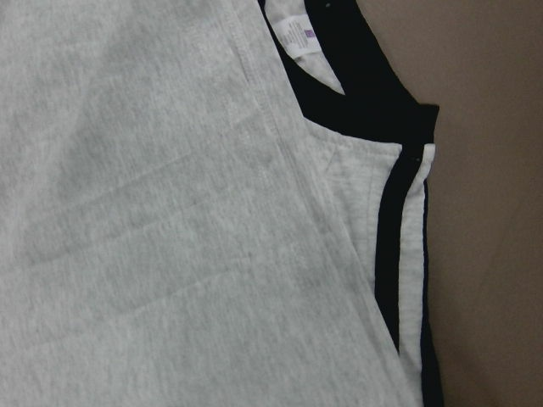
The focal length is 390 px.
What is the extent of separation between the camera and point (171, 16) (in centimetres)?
23.2

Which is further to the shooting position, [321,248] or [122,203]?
[122,203]

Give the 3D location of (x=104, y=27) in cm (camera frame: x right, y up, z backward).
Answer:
(-10.0, 10.5, -23.4)

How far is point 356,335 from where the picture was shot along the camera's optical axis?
0.614 ft

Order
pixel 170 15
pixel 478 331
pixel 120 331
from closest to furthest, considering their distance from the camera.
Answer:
1. pixel 478 331
2. pixel 120 331
3. pixel 170 15

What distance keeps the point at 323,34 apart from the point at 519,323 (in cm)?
18.0

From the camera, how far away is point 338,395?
0.183 m

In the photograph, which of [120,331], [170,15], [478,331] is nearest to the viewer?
[478,331]

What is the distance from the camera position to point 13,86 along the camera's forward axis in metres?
0.240

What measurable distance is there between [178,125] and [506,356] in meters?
0.204

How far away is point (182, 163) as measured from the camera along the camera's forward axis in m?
0.219

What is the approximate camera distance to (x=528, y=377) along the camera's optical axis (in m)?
0.180

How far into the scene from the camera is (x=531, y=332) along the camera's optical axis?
0.184m

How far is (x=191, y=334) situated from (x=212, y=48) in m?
0.159

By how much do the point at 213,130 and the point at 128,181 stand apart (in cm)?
5.6

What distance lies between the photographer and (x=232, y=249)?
207 millimetres

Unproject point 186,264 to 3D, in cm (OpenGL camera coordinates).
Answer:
(-4.6, -3.3, -20.9)

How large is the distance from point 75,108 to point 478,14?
235 mm

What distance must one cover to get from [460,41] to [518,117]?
2.05 inches

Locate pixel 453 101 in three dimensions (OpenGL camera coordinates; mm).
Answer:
(96, 54, -209)

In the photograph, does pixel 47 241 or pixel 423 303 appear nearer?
pixel 423 303

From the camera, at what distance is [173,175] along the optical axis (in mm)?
219

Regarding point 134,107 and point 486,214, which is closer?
point 486,214
